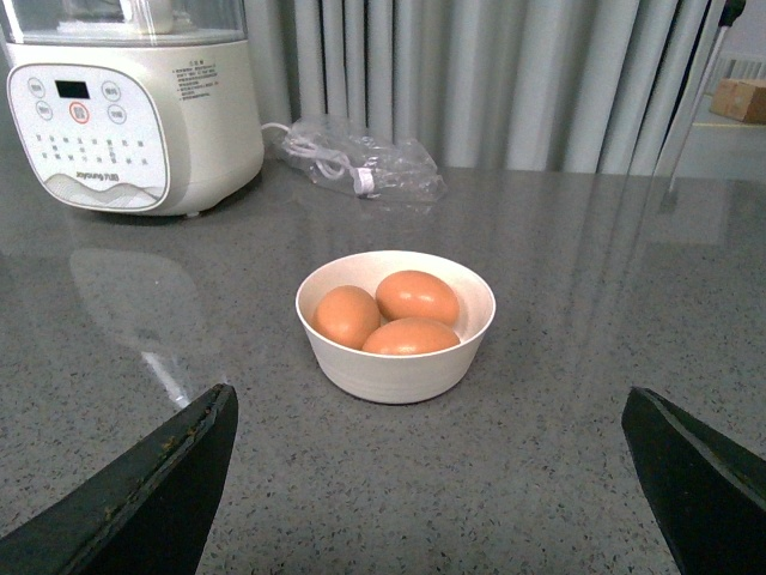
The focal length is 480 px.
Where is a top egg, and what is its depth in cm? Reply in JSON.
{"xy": [411, 292], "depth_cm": 30.6}
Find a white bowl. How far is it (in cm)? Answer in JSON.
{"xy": [371, 376], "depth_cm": 25.3}
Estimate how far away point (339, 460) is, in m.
0.240
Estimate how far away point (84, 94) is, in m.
0.413
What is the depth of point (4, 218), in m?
0.498
